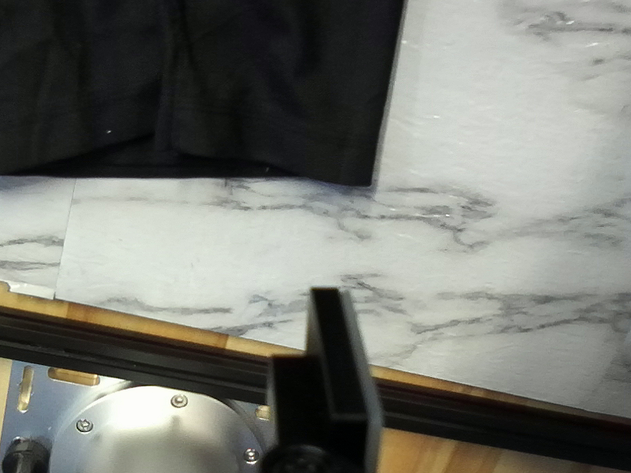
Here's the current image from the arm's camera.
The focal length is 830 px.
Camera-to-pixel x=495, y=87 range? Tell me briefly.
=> The camera sees pixel x=495, y=87 at a depth of 40.8 centimetres.
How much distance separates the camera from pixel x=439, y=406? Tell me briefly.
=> The z-distance from the camera to pixel x=439, y=406 is 47.0 centimetres.
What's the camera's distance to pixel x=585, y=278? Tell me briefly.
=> The depth of pixel x=585, y=278 is 45.7 centimetres.
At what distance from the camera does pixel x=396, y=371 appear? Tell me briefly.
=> Looking through the camera, pixel x=396, y=371 is about 46.7 centimetres away.
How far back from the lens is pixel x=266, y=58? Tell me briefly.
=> Measured from the camera, pixel x=266, y=58 is 38.3 centimetres away.
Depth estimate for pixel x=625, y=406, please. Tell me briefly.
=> The estimated depth of pixel x=625, y=406 from the camera is 49.5 centimetres.
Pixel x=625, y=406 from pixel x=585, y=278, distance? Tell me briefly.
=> Pixel x=625, y=406 and pixel x=585, y=278 are 9.3 centimetres apart.
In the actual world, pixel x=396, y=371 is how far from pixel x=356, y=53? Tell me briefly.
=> Between pixel x=396, y=371 and pixel x=356, y=53, the distance is 17.9 centimetres.
